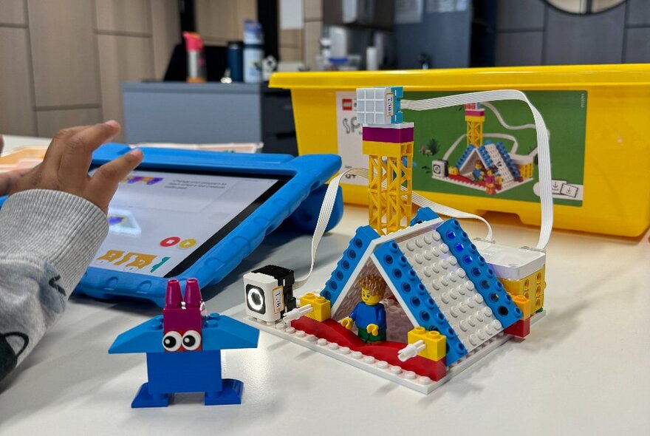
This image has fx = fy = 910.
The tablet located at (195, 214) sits 61.1 centimetres from the camera.
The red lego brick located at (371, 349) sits 47.4 centimetres from the camera.
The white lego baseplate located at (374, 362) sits 46.8 centimetres from the camera.
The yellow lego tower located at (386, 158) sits 51.6 centimetres from the camera.
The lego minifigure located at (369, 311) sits 48.4 centimetres from the camera.
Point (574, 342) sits 49.4 centimetres from the camera.
